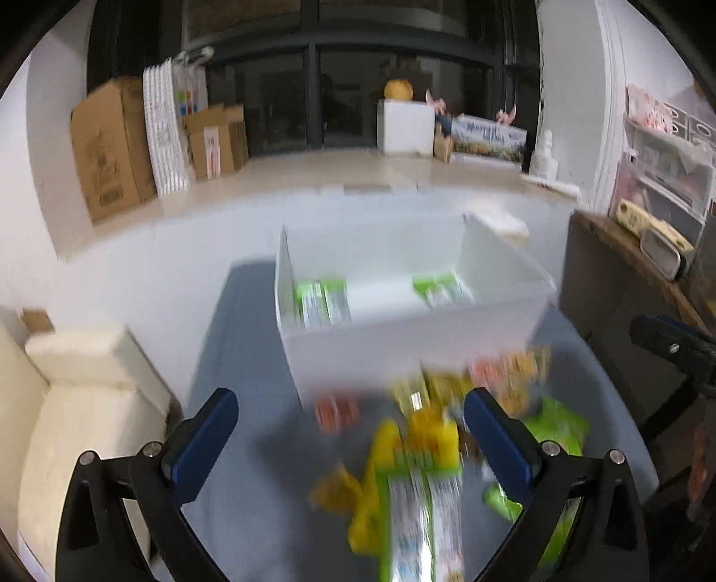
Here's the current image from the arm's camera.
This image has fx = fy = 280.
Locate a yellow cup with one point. Not in frame
ok so the spot at pixel (227, 347) and the spot at pixel (482, 336), which one is further away from the camera in this shot The spot at pixel (227, 347)
